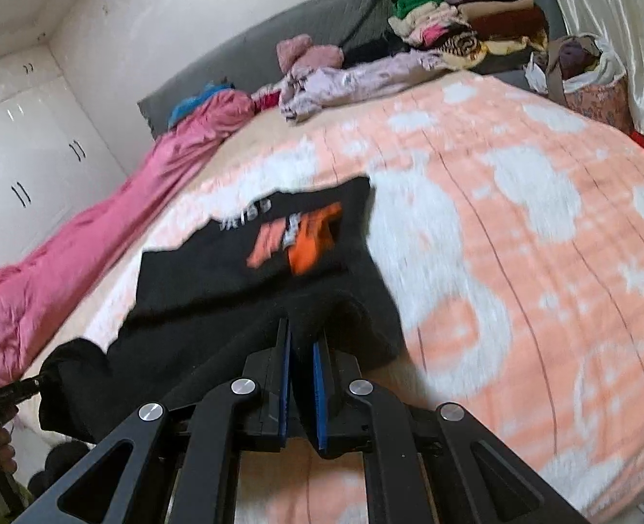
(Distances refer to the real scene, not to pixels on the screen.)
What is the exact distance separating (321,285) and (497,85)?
0.621 m

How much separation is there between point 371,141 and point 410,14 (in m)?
1.398

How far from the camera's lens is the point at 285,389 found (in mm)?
76

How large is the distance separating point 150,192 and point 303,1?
1850 mm

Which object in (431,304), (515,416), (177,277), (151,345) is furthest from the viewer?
(177,277)

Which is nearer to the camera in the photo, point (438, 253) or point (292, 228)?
point (438, 253)

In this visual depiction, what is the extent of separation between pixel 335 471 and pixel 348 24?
219.3 cm

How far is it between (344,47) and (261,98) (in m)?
0.670

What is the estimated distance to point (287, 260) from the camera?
29.8 centimetres

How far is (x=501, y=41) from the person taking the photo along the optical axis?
1030 mm

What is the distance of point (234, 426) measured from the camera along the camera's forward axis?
60 millimetres

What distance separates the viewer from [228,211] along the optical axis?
550 mm

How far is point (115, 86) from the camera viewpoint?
1.890m

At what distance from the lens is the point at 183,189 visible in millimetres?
998

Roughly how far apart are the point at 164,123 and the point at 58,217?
1214 millimetres

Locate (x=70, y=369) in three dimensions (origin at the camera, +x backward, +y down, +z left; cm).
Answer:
(-21.8, 12.1, 26.9)

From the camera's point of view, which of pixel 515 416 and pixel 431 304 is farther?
pixel 431 304

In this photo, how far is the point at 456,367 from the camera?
0.172m

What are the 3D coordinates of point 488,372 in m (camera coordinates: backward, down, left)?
(-0.158, 0.070, -0.107)

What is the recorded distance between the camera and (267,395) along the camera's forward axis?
74mm

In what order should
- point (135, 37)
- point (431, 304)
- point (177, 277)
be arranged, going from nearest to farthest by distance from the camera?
point (431, 304) < point (177, 277) < point (135, 37)

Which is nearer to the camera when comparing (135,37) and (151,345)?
(151,345)

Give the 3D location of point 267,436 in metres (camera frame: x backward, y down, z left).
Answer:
(-0.061, 0.041, 0.012)
